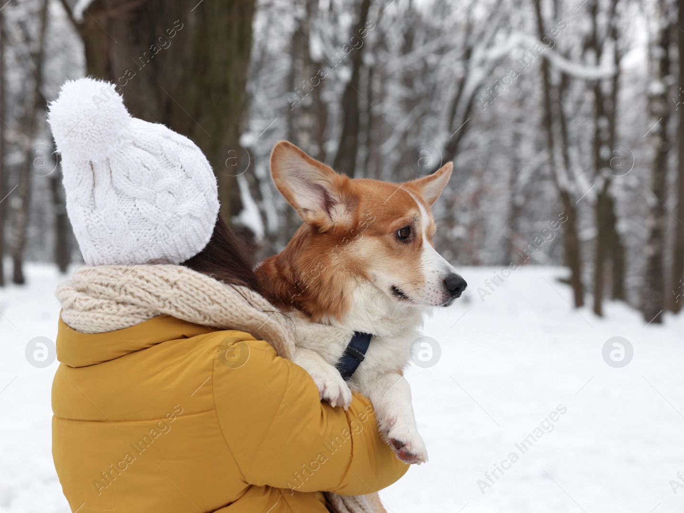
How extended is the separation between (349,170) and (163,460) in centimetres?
1018

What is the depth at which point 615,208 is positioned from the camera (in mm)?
16146

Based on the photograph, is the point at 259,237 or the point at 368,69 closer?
the point at 259,237

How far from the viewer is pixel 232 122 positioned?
13.6 ft

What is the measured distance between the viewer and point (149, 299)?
1377mm

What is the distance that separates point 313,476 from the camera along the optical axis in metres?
1.50

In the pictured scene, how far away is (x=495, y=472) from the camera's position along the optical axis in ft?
13.5

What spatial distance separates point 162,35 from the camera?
153 inches

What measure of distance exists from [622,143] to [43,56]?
62.0 feet

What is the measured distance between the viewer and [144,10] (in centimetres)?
387

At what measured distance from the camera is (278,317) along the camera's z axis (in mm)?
1696

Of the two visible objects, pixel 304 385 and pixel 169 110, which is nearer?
pixel 304 385

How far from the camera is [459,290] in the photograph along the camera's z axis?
234cm

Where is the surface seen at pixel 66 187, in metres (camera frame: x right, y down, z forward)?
(-0.73, -0.18, 1.49)

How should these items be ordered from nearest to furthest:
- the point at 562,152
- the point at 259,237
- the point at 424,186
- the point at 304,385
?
1. the point at 304,385
2. the point at 424,186
3. the point at 259,237
4. the point at 562,152

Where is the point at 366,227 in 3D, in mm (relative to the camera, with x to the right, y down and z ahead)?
(99, -117, 2313)

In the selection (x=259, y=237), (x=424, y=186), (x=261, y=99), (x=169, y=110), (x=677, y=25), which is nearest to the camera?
(x=424, y=186)

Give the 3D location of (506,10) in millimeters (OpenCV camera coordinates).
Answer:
(3785, -5671, 13233)

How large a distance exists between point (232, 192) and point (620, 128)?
2714 centimetres

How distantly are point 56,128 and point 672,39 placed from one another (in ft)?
40.6

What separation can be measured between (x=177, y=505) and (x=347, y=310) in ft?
3.23

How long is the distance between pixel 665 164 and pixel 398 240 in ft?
35.9

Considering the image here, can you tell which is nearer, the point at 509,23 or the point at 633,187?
the point at 509,23
